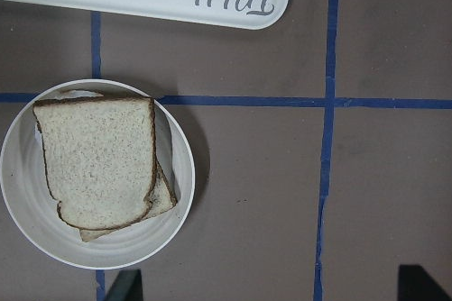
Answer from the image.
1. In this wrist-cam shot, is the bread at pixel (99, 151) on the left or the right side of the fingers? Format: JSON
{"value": "left"}
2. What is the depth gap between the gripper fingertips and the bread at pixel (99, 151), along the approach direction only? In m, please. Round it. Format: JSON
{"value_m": 0.25}
